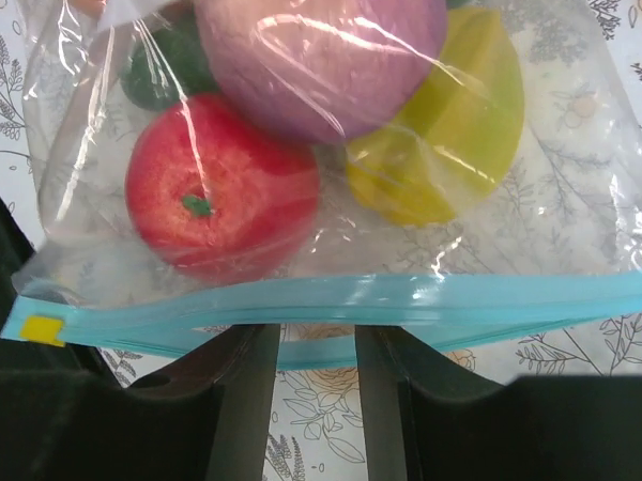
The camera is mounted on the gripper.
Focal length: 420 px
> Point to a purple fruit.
(320, 42)
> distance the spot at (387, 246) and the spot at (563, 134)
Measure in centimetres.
about 9.7 cm
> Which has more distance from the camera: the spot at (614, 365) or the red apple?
the spot at (614, 365)
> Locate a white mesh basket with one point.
not in the image
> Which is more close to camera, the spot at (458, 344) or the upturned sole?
can't see any upturned sole
